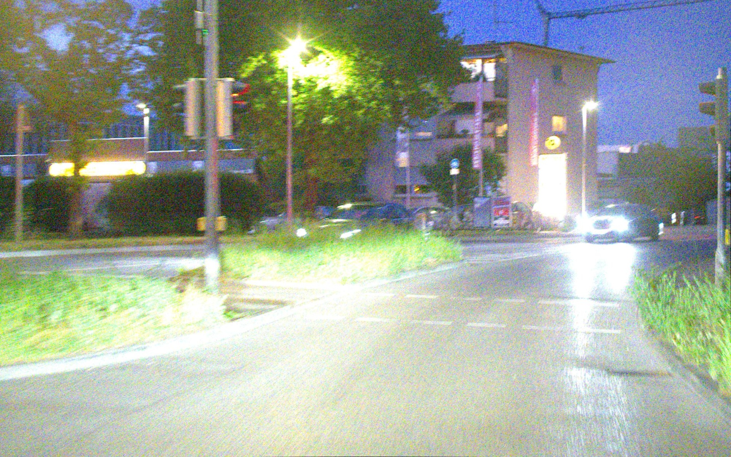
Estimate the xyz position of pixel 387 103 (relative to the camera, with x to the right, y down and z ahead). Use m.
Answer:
(0.80, -3.94, 43.16)

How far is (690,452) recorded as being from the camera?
8023mm

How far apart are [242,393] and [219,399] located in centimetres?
22

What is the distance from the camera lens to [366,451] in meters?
7.84

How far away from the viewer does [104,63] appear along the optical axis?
123ft

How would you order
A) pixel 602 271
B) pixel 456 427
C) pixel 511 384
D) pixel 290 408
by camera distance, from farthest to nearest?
pixel 602 271 → pixel 511 384 → pixel 290 408 → pixel 456 427

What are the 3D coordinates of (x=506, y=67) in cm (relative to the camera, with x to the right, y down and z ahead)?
(759, -824, 6904)

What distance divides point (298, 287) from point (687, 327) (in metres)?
7.27

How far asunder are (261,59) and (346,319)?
26.0 m

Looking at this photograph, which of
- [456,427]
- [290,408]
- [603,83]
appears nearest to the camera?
[456,427]

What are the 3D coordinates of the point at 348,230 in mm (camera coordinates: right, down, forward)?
(-280, 130, 25000)

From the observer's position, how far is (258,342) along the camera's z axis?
42.9 feet

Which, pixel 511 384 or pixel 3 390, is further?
pixel 511 384

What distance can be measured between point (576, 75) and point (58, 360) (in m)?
67.2

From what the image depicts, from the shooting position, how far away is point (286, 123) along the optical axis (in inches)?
1667

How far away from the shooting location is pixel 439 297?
19186mm

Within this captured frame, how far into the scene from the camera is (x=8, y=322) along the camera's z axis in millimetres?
11080

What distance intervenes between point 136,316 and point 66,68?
21822 mm

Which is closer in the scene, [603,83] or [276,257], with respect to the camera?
[276,257]

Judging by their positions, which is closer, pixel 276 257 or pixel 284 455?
pixel 284 455

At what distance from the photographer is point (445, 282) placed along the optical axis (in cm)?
2215

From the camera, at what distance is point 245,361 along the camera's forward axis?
11.8 meters

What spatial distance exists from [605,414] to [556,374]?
2086 mm
